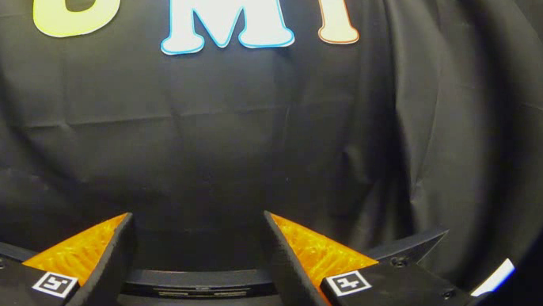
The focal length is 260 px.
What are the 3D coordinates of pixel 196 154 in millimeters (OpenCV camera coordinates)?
(-202, 8, 688)

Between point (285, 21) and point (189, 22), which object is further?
point (285, 21)

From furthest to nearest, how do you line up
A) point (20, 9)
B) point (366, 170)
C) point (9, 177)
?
point (366, 170) → point (9, 177) → point (20, 9)

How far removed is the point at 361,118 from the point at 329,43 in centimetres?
29.4

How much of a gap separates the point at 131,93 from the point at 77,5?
362mm

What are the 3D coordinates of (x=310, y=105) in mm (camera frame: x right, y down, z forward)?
(120, -155, 756)

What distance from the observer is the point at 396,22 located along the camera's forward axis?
2.304 ft

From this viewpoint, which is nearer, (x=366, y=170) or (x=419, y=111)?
(x=419, y=111)

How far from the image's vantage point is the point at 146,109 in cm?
61.5

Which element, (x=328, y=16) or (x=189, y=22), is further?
(x=328, y=16)

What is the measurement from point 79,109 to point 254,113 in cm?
49.1

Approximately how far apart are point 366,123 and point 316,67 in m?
0.274

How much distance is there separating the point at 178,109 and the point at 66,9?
496 millimetres

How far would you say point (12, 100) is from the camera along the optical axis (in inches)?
17.64

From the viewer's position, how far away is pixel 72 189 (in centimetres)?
60.8

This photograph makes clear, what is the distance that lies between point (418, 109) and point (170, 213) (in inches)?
32.67

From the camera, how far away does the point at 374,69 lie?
77.8 cm

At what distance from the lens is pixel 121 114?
23.50 inches

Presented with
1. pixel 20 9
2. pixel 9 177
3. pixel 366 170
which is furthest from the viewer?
pixel 366 170

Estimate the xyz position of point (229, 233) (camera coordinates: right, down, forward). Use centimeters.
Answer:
(-12.1, 30.4, 80.8)

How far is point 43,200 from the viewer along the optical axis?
0.581 m

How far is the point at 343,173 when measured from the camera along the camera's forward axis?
893mm

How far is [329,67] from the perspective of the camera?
74.5 centimetres
